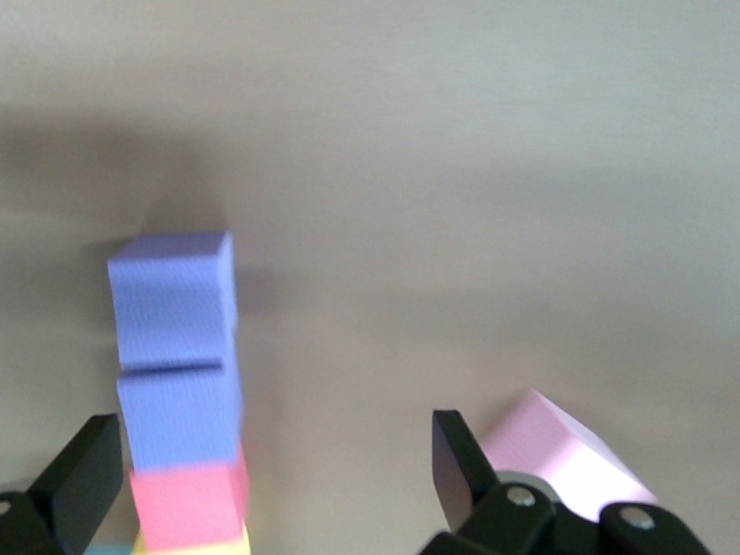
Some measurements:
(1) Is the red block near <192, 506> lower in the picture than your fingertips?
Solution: yes
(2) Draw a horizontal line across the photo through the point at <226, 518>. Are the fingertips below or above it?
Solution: above
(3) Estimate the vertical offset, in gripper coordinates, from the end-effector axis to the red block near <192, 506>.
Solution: down by 122 mm
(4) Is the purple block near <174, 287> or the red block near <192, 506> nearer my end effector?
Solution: the purple block
